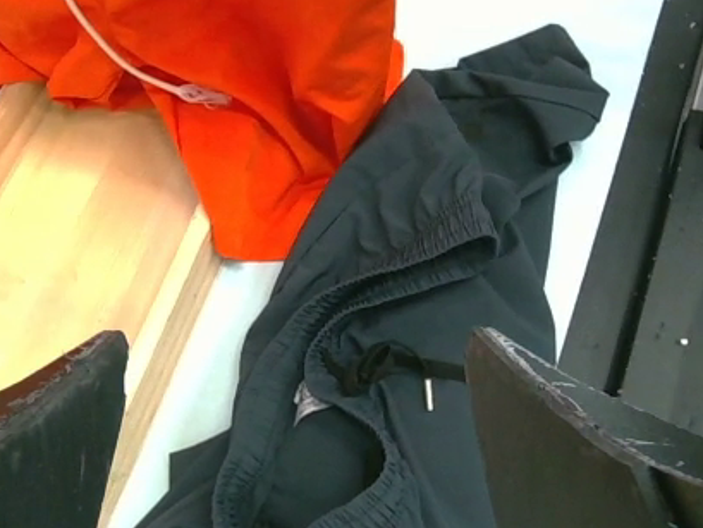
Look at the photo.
Distance of the waistband at (435, 239) from the lens? Tell me briefly. Don't guess: give can't see it if it isn't shown.
It's 44.1 centimeters away.
Find the bright orange garment. Give the pixel, then the depth in centimetres. Don't guess: give can't see it if it isn't shown.
(212, 2), 43.7 centimeters
Point to the dark navy fabric shorts, then give the depth in centimetres. Don't guess: give can't see it if it isn't shown.
(435, 294), 46.9 centimeters
Please compute the straight-line distance between point (489, 236) and point (193, 432). Tell me briefly.
My estimate is 25.1 centimeters.
